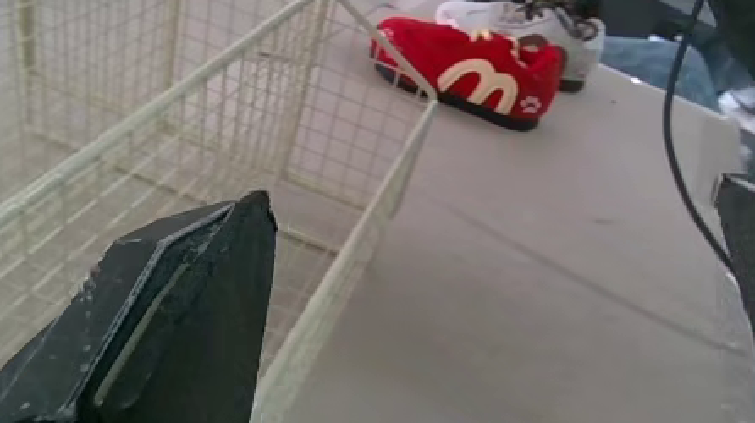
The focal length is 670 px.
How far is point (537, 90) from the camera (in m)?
0.55
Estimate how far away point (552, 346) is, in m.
0.36
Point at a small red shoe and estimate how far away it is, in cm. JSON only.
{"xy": [488, 75], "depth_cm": 54.9}
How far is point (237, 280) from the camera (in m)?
0.08
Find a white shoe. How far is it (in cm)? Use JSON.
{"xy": [579, 38], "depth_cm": 65.9}
